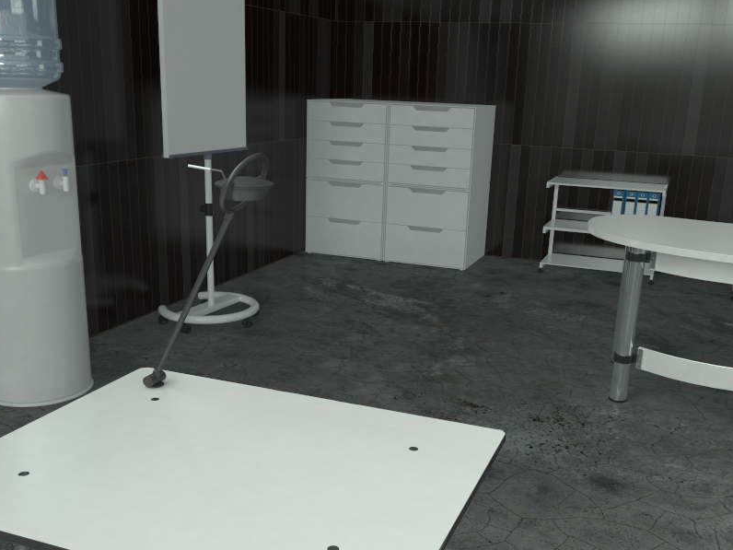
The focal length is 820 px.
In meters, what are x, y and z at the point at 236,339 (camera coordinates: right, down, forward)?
(-0.68, 0.34, 4.27)

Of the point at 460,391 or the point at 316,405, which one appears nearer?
the point at 316,405

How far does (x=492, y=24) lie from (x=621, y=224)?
2.91m

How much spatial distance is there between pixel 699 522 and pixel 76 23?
339 cm

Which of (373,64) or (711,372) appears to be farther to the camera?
(373,64)

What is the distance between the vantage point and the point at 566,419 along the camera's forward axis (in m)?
3.37

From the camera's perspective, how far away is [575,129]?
19.6ft

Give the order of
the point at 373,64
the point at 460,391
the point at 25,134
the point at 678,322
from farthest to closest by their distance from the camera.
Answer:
the point at 373,64 → the point at 678,322 → the point at 460,391 → the point at 25,134

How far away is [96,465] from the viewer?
1.50 meters

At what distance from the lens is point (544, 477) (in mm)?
2878

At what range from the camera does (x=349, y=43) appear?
21.3 ft

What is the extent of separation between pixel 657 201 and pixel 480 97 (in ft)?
5.09

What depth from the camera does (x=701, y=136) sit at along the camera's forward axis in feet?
18.6

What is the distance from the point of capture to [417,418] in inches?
68.2

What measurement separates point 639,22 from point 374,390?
11.8 feet

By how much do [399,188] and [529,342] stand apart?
2003 mm

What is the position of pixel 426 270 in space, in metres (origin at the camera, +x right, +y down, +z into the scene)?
(0.44, -0.03, 5.91)

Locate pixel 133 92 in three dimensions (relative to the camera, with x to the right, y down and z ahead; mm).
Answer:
(-1216, -955, 4313)

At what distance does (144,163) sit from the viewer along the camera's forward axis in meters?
4.46

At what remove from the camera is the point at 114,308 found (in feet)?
14.4

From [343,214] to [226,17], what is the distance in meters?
2.16

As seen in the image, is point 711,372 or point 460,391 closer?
point 711,372

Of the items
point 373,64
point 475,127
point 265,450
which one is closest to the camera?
point 265,450
